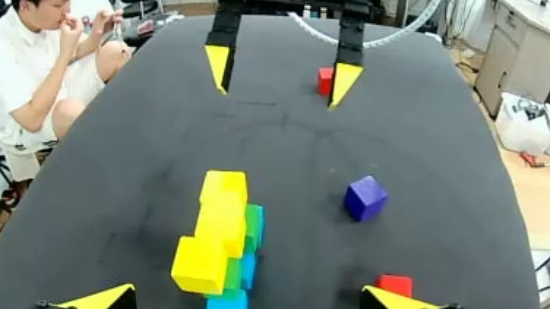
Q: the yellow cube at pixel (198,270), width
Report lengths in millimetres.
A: Roughly 36mm.
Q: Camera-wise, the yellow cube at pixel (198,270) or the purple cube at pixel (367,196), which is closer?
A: The yellow cube.
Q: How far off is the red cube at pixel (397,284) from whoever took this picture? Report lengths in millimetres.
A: Roughly 230mm.
